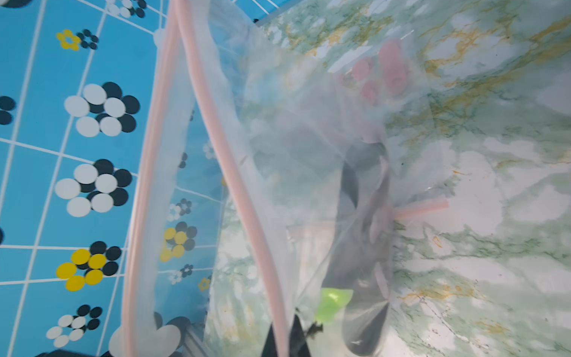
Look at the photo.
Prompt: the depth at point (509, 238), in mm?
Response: 238 mm

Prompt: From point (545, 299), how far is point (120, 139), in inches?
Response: 25.0 in

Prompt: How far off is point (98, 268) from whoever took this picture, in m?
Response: 0.481 m

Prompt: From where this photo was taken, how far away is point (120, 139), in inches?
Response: 19.4 in

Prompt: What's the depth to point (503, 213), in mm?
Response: 244 mm

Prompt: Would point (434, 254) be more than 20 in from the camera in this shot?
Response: No

